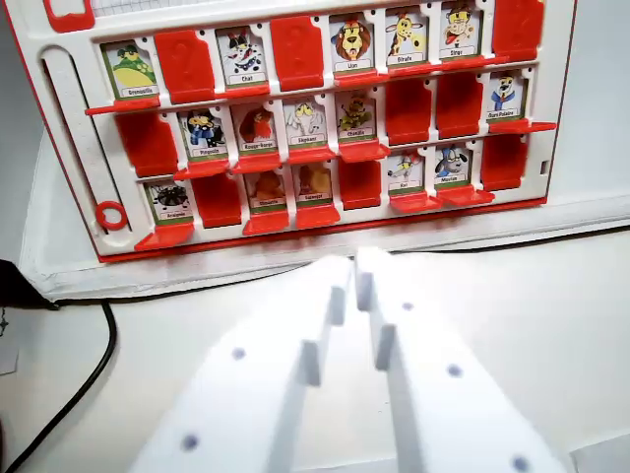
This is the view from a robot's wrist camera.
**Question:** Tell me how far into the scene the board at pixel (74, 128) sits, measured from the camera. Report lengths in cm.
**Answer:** around 20.2 cm

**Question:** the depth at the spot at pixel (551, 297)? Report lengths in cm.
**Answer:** around 23.9 cm

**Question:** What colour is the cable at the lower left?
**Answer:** The cable is black.

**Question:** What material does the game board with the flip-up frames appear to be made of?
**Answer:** It appears to be made of plastic.

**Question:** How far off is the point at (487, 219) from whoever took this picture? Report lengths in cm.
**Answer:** around 24.9 cm

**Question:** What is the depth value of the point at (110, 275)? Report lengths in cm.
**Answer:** around 24.0 cm

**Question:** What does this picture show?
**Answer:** A guessing-game board with rows of animal picture cards, some flipped down, sits on a pale surface in front of a white gripper.

